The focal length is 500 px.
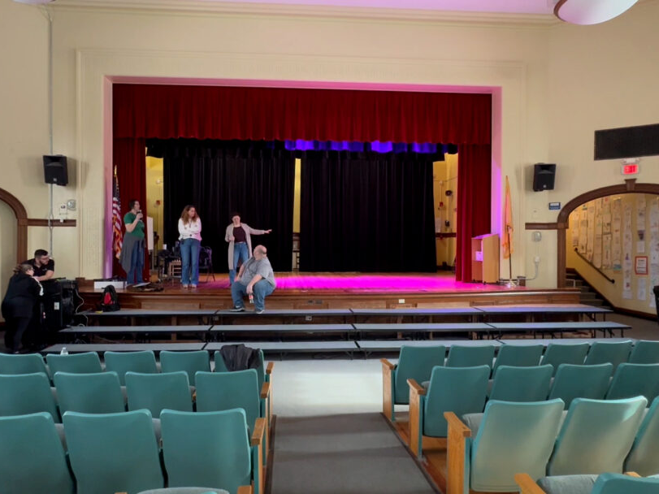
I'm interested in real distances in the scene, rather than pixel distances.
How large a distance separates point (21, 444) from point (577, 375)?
368 centimetres

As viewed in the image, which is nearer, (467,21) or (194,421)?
(194,421)

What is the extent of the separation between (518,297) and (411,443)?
6.51 meters

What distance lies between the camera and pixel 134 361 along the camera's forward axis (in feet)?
14.3

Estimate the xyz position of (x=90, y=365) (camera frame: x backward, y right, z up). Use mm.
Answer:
(-4224, -2048, -1014)

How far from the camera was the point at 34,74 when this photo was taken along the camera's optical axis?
9.42 meters

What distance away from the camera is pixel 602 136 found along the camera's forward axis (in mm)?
10305

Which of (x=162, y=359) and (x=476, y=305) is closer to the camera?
(x=162, y=359)

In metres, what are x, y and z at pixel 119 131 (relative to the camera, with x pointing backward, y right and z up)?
(-10.16, -4.31, 2.38)

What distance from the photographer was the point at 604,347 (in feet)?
15.8

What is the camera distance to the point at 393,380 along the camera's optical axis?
464cm

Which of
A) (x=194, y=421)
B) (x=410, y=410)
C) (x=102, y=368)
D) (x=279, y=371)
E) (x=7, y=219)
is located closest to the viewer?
(x=194, y=421)

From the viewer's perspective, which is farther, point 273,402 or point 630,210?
point 630,210

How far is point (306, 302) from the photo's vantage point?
8.90 meters

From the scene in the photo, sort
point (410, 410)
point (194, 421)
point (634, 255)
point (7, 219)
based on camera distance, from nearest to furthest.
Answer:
point (194, 421), point (410, 410), point (7, 219), point (634, 255)

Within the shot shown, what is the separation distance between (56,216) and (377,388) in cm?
730

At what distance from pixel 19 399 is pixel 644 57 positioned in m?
11.6

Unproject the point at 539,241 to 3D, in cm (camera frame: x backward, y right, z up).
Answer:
(-1069, 438, 11)

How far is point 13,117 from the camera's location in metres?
9.20

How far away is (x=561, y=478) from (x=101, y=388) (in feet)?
9.44

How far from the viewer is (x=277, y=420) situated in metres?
4.70

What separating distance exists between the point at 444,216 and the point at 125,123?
10.2 meters

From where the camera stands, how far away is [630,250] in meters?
12.0
